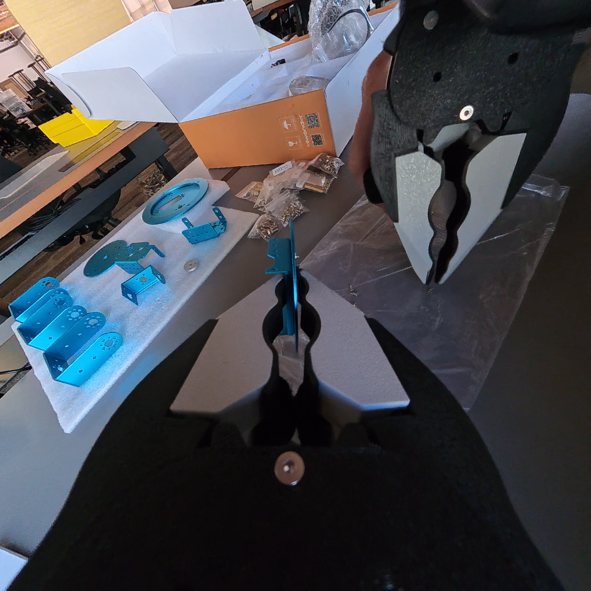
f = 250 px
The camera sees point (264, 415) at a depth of 0.073 metres.
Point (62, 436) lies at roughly 0.236 metres from the camera.
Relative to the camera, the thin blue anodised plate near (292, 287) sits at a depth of 0.124 metres.
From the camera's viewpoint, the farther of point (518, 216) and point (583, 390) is point (518, 216).
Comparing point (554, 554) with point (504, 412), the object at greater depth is point (504, 412).
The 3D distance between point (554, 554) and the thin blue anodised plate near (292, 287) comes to 0.171 metres.
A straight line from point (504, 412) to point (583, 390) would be 0.044 metres long.
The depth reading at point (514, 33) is 0.060 metres.
